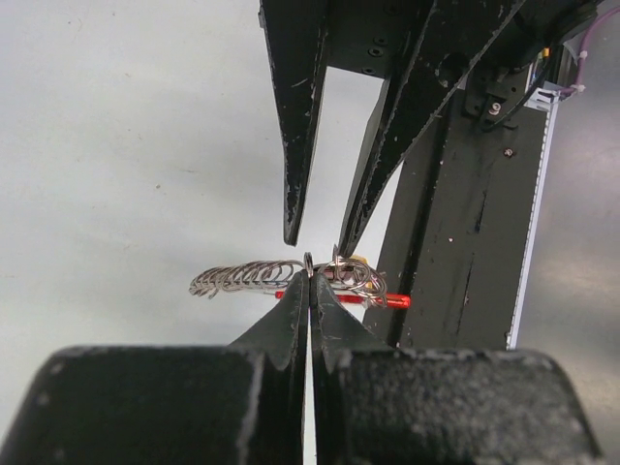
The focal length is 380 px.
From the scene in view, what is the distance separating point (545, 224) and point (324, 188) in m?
0.260

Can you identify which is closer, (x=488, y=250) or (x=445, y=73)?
(x=445, y=73)

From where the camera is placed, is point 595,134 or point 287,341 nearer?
point 287,341

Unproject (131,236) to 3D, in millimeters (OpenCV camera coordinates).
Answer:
(-186, 1, 385)

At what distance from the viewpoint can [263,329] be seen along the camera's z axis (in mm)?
91

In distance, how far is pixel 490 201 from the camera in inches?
16.90

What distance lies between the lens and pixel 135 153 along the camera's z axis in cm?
40.1

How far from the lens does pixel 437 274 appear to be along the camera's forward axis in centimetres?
41.0

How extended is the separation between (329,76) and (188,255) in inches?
10.18

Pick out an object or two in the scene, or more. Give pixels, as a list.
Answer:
- coiled silver chain [242,277]
- keyring [309,263]
- red band [390,300]

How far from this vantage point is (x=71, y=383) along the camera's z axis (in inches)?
1.29

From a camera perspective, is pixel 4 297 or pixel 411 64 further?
pixel 4 297

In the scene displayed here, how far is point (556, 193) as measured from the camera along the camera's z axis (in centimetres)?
44.2

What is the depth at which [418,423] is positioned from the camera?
3.1cm

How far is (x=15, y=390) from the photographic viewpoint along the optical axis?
34.8 centimetres

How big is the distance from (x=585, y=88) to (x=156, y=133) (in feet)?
1.711

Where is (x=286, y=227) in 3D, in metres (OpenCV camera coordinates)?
(-0.011, -0.003, 0.152)

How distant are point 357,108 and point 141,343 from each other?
34.2 centimetres
